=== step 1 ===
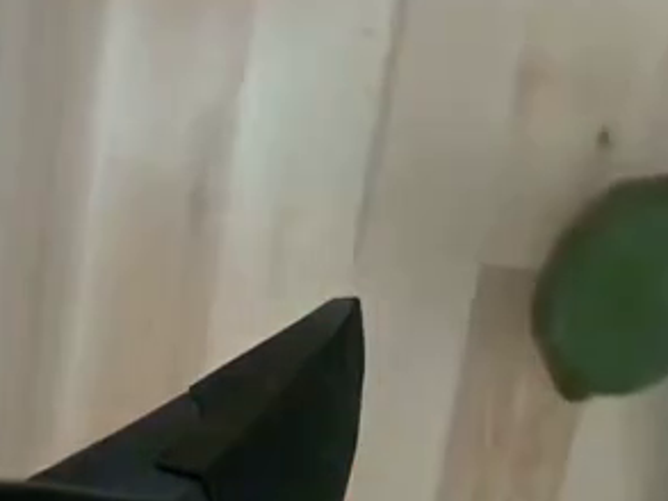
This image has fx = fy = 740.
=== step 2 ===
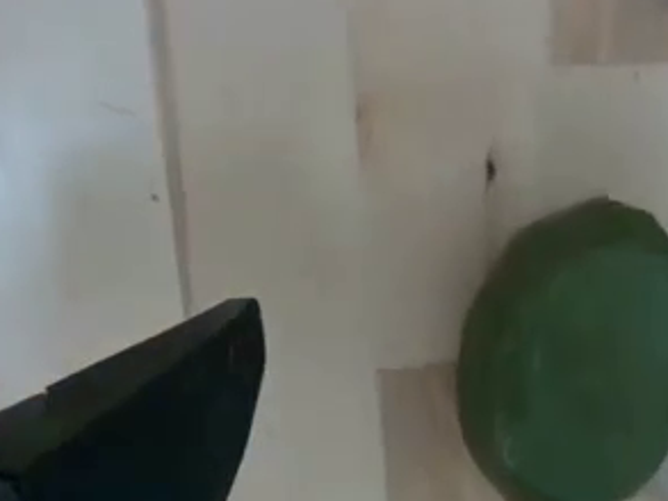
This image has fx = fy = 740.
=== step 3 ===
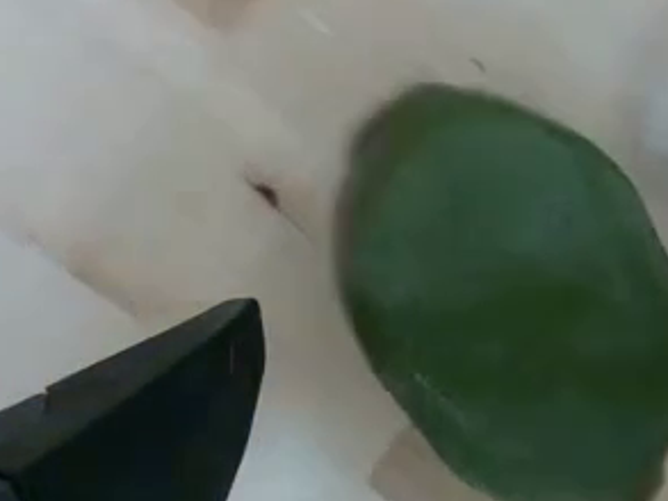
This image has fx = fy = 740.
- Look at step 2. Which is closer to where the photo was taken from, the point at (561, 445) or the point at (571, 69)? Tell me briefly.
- That would be the point at (561, 445).
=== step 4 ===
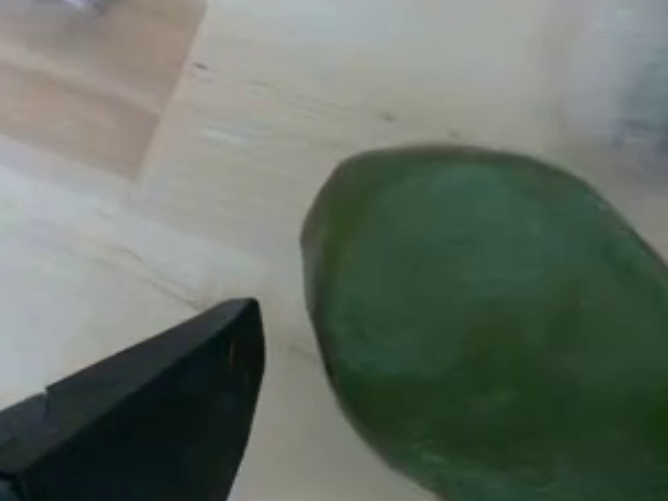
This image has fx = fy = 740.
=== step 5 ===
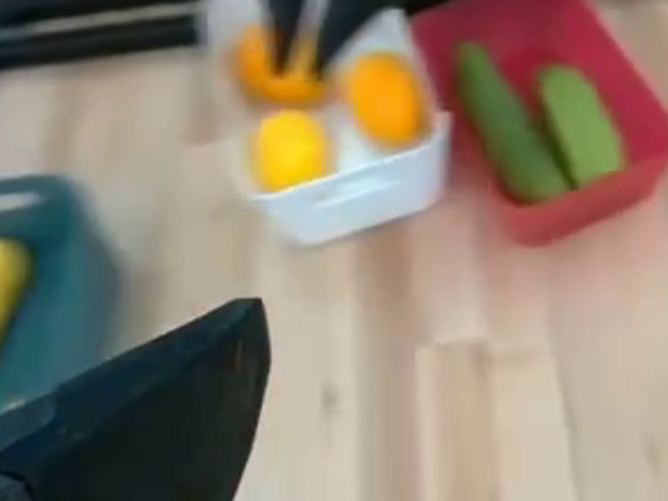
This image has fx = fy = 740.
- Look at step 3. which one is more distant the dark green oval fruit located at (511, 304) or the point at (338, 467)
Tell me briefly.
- The point at (338, 467), by depth.
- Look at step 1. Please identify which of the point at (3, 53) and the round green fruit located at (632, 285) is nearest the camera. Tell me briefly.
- the round green fruit located at (632, 285)
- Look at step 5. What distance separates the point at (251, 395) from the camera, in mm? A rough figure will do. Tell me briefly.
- The depth is 106 mm.
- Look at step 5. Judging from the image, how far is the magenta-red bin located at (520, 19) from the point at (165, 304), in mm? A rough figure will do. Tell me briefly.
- The distance is about 333 mm.
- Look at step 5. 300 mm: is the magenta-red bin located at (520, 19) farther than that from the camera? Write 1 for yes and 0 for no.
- 1
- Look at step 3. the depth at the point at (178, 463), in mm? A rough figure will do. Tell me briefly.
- It's about 89 mm away.
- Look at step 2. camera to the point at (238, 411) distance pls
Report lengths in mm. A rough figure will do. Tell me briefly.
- 103 mm, roughly.
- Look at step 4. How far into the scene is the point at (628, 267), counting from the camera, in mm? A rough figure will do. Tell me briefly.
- About 99 mm.
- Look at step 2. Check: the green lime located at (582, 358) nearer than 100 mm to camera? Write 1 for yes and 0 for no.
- 0
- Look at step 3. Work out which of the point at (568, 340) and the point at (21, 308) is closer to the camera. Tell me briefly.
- The point at (568, 340), by the look of it.
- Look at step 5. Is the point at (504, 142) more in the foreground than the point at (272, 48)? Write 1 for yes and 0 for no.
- 0
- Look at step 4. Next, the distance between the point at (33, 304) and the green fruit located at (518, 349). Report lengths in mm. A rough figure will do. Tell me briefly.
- About 97 mm.
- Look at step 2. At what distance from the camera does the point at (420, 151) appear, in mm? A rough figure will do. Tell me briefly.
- Roughly 183 mm.
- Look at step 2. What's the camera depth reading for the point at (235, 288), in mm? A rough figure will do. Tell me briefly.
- 183 mm or so.
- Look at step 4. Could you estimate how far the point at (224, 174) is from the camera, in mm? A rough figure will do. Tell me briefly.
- Roughly 150 mm.
